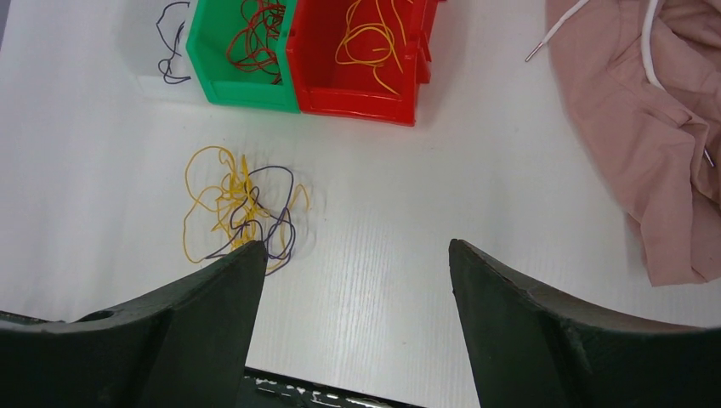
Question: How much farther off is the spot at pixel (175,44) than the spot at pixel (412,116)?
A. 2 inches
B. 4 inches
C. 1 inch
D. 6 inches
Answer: D.

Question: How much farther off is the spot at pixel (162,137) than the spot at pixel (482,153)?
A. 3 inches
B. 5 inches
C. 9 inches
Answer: B.

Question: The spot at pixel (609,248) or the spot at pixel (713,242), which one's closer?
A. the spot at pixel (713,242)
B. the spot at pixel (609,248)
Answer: A.

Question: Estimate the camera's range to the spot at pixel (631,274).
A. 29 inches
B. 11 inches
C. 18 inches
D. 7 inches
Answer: B.

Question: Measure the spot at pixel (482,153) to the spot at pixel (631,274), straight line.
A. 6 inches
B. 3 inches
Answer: A.

